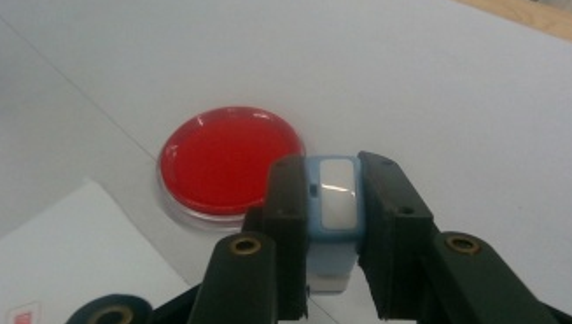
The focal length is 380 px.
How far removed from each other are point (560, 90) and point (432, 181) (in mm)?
131

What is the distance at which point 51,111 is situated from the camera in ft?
0.830

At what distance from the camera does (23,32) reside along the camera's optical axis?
0.318m

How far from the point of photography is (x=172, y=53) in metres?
0.295

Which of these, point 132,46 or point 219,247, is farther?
point 132,46

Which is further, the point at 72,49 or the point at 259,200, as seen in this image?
the point at 72,49

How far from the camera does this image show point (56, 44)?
1.004 feet

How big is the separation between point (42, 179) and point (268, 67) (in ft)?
0.526

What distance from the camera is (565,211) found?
19.0cm

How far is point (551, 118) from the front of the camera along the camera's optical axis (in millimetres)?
236

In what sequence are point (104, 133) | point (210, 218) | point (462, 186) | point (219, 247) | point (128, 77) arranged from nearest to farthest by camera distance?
point (219, 247)
point (210, 218)
point (462, 186)
point (104, 133)
point (128, 77)

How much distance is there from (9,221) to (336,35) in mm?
251

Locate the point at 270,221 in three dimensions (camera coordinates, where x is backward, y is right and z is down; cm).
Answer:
(-7.6, -0.3, 1.2)

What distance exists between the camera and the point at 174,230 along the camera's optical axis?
19.1 cm

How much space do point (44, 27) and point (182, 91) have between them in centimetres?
15.9

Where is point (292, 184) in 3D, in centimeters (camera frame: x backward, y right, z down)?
(-8.8, 0.2, 0.5)

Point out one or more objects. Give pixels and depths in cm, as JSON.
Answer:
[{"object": "small light-blue stamp", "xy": [334, 209], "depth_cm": 9.0}]

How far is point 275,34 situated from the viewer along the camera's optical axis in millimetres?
310
